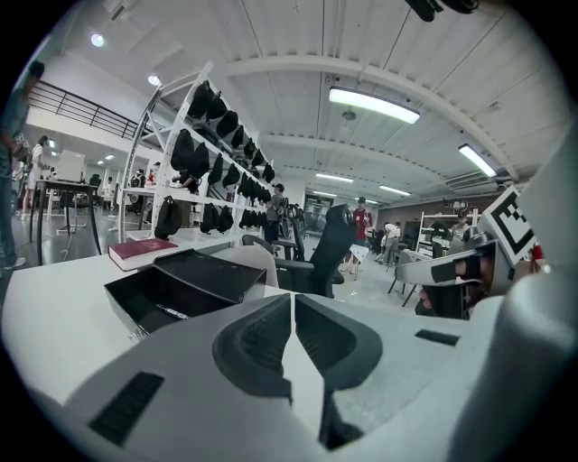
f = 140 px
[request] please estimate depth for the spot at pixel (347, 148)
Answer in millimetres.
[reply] Roughly 2757 millimetres from the viewpoint.
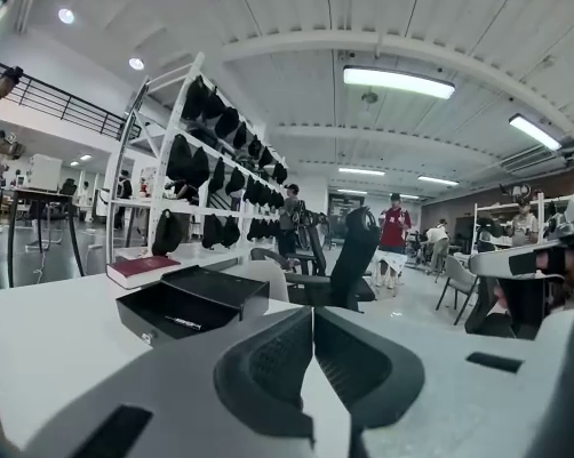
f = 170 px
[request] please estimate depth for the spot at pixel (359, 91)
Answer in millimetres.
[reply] Roughly 1855 millimetres from the viewpoint.
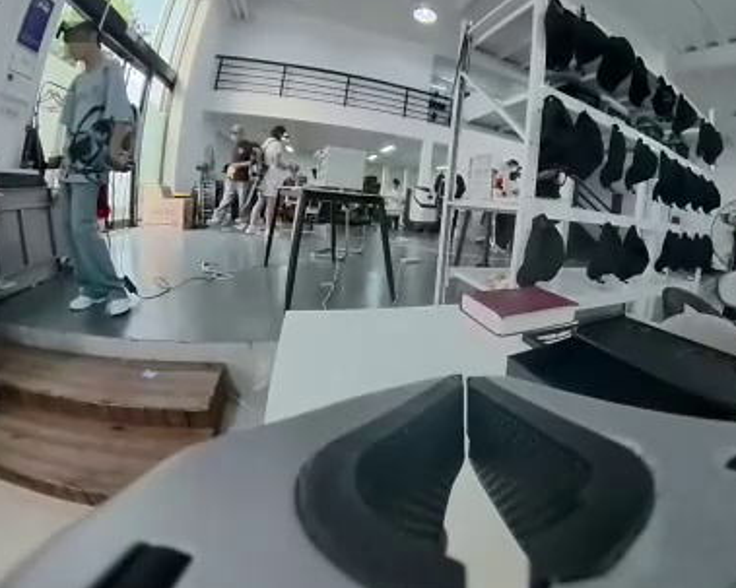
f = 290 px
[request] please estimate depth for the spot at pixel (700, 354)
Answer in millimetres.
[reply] Roughly 226 millimetres from the viewpoint.
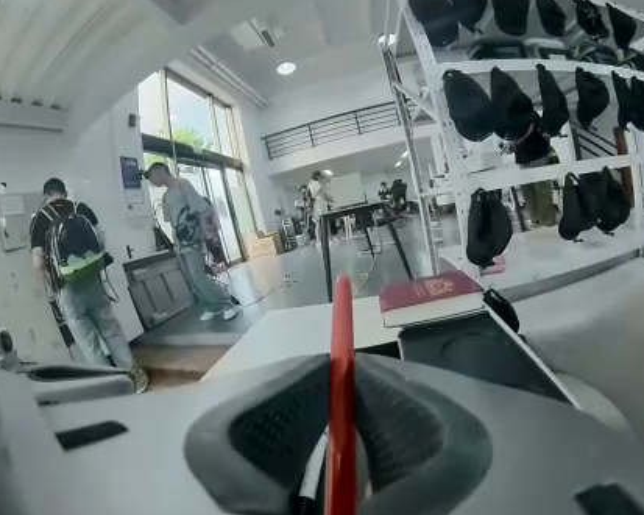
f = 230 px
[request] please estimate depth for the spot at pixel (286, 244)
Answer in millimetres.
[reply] Roughly 5705 millimetres from the viewpoint.
